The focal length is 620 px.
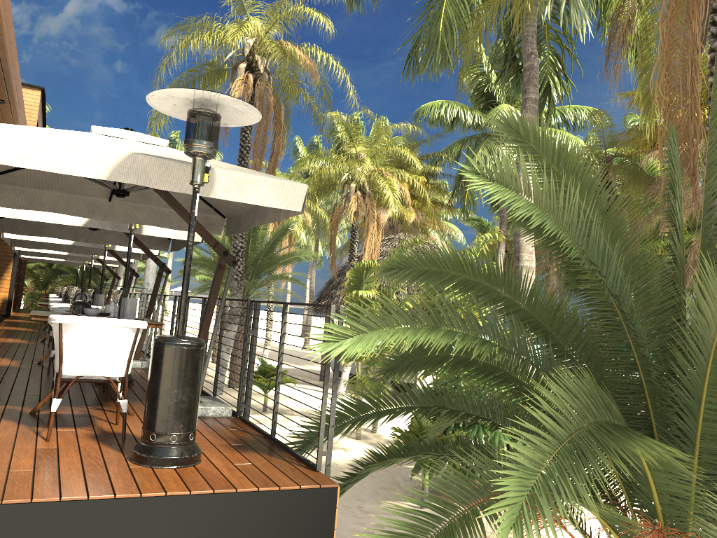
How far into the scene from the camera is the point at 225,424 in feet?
16.0

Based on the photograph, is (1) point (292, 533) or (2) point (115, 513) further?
(1) point (292, 533)

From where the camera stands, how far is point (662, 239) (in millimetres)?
27997

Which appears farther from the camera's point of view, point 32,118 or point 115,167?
point 32,118

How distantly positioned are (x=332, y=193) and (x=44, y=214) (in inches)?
633

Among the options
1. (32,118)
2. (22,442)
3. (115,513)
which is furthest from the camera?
(32,118)

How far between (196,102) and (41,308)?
1200 inches

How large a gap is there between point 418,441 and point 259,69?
1643 centimetres

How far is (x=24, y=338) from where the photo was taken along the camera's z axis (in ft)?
36.7

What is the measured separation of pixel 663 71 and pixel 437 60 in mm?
6061

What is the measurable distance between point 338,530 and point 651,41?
806 centimetres

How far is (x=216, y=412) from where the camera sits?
203 inches

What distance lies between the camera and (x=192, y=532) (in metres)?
3.09

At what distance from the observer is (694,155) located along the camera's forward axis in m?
5.70

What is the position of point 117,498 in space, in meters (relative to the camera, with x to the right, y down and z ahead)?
(-1.14, 1.15, 2.95)

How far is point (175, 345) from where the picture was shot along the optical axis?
3.57 m

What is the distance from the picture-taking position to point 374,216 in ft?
70.7

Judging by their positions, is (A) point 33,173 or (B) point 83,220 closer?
(A) point 33,173

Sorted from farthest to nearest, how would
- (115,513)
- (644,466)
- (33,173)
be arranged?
(33,173), (644,466), (115,513)

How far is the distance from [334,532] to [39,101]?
64.5ft

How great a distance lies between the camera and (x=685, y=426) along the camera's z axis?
3.73 meters

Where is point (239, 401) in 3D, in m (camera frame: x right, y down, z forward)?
(-1.01, 1.22, 5.26)

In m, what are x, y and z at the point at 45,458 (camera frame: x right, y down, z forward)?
(-1.75, 1.12, 3.47)
